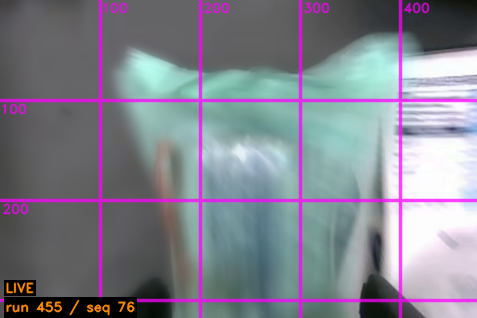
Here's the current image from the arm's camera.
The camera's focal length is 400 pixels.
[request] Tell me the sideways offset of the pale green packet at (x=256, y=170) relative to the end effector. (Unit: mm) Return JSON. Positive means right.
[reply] {"right_mm": -3}
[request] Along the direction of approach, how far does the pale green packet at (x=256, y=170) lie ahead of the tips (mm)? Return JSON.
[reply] {"result_mm": 45}
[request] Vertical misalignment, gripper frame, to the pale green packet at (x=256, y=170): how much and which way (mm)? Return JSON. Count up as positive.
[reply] {"up_mm": 11}
